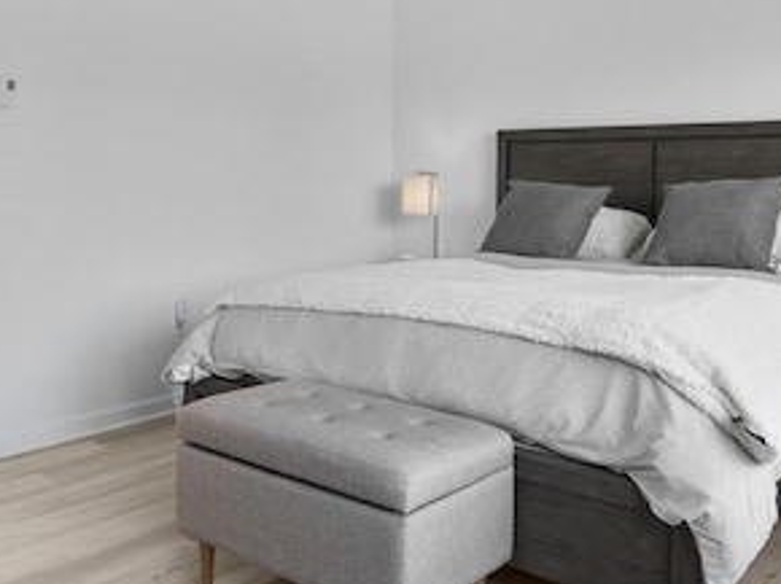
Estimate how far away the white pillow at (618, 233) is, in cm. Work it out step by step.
Edge pixels: (576, 256), (651, 224)
Physical size ≈ 35.5 cm
Size in the image = √((651 - 576)² + (256 - 224)²) = 82 px
Focal length ≈ 880 px
Depth = focal length × physical size / size in the image = 880 × 35.5 / 82 = 381.0 cm
